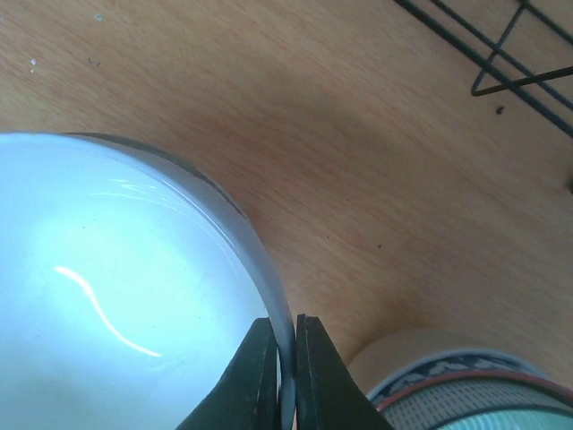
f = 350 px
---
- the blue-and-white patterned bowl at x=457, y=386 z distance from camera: 127 mm.
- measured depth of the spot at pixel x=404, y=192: 198 mm.
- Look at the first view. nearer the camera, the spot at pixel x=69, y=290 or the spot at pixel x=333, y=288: The spot at pixel x=69, y=290.
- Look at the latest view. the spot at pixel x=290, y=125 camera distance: 187 mm.
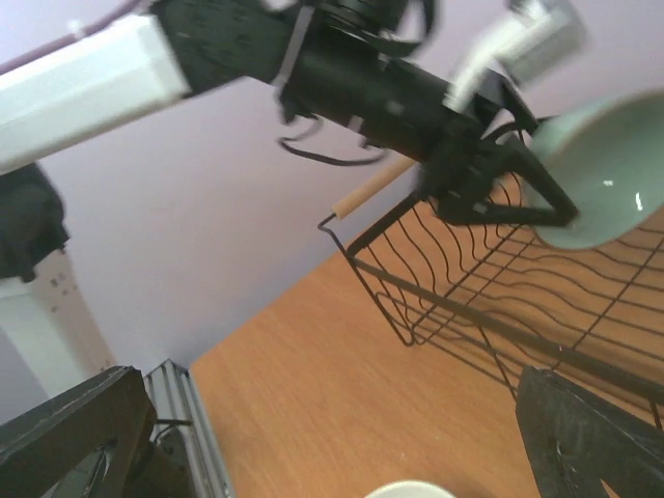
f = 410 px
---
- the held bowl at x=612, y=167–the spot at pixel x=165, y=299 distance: 722 mm.
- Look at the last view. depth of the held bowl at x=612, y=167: 285 mm.
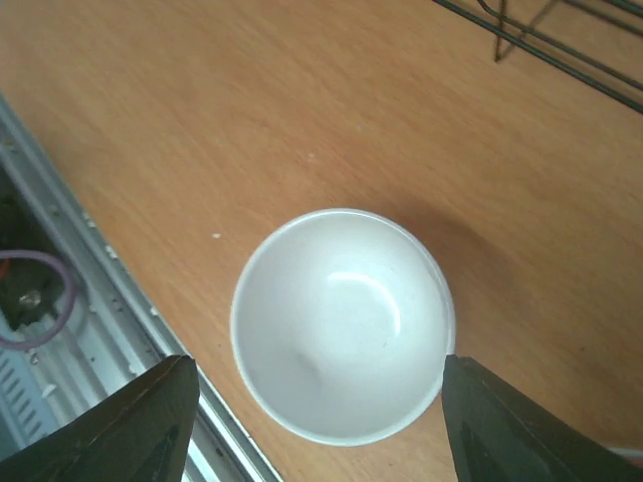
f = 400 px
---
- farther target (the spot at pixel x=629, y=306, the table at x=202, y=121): The table at x=202, y=121.
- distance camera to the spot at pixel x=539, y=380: 213 mm.
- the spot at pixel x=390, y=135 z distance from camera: 266 mm.
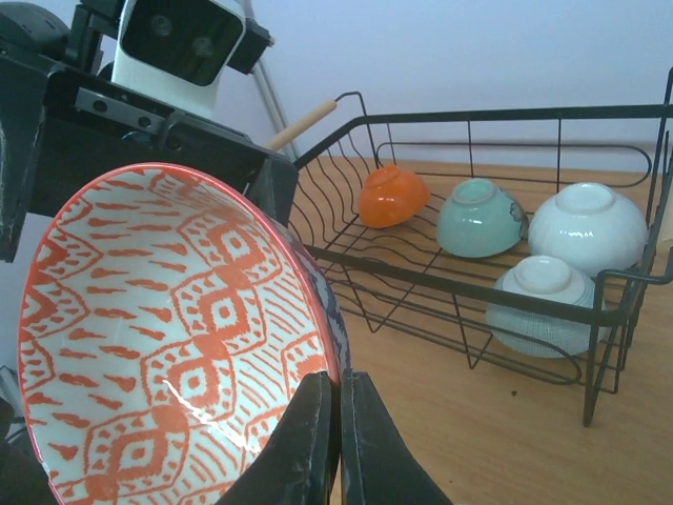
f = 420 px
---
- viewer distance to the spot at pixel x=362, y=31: 724 mm.
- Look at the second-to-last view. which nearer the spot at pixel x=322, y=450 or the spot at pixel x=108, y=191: The spot at pixel x=322, y=450.
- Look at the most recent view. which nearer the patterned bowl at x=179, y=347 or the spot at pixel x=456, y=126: The patterned bowl at x=179, y=347.
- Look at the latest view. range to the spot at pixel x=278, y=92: 951 mm.
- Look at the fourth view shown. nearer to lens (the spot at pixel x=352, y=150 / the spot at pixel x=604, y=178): The spot at pixel x=604, y=178.
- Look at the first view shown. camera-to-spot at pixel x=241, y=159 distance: 186 mm.
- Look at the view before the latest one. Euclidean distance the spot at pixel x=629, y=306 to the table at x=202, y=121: 313 mm.
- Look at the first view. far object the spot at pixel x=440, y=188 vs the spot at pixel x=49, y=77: The spot at pixel x=440, y=188.
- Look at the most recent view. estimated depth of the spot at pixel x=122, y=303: 149 mm.
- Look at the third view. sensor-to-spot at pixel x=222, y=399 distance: 273 mm.
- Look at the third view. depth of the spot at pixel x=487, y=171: 241 mm.
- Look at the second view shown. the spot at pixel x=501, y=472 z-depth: 345 mm.
